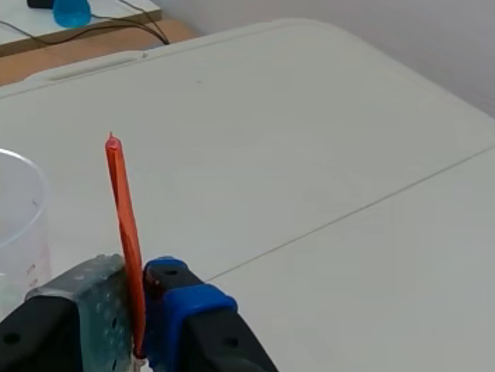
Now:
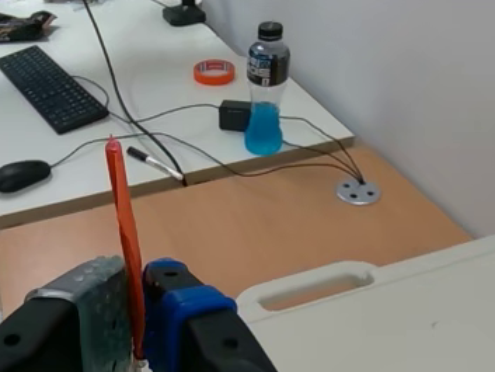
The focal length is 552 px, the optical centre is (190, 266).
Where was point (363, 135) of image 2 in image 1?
[168, 7]
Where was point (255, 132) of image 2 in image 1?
[62, 5]
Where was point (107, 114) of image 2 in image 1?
out of view
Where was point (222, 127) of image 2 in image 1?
[30, 5]
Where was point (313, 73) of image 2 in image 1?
out of view
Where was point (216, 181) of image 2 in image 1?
[27, 53]
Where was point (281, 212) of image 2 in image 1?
hidden
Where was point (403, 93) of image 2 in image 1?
out of view
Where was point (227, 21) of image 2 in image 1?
out of view
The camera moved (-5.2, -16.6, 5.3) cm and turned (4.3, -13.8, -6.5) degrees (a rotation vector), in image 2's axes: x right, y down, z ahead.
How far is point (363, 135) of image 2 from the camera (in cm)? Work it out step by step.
Match in image 1: (168, 7)
Lens distortion: small
Corrected for the turn = (168, 7) rotated by (-4.3, 13.8, 6.5) degrees = (328, 57)
Shift in y = 57 - 135 = -78 px
Pixels from centre = 57 - 266 = -209 px
Depth = (focal length × move down - pixels from centre × move ahead) / shift = (552 × (-16.6) - (-209) × 5.3) / (-78) = (-9163.2 - (-1107.7)) / (-78) = -8055.5 / (-78) = 103.3 cm
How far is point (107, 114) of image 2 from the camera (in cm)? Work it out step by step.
Match in image 1: out of view, so can't triangulate
Depth by eye ≈ 109.5 cm
